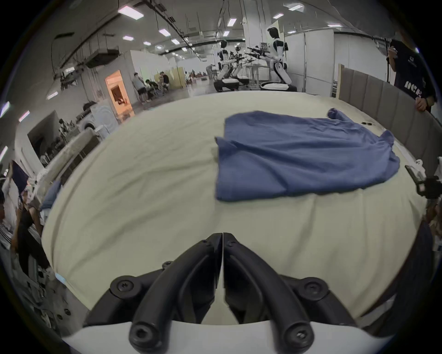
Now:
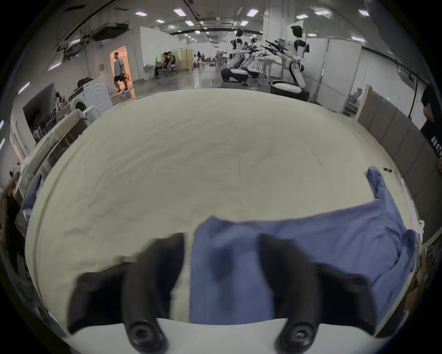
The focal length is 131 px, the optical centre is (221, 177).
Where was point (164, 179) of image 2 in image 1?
[194, 132]
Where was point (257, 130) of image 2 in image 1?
[247, 108]
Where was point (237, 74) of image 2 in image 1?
[229, 83]
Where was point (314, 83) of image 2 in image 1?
[300, 78]
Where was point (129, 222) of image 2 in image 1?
[175, 151]
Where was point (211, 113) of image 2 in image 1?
[215, 106]
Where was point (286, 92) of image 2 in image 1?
[275, 90]
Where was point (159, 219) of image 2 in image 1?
[196, 144]
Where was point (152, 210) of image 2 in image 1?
[191, 143]
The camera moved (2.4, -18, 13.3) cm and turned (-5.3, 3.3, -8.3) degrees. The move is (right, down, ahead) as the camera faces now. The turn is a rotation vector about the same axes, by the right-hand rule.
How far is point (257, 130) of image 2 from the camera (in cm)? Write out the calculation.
Same point in image 1: (247, 108)
Lens distortion: too large to triangulate
Depth: about 32.9 cm
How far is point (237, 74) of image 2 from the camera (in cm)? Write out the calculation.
Same point in image 1: (229, 83)
Lens distortion: too large to triangulate
Depth: about 261.2 cm
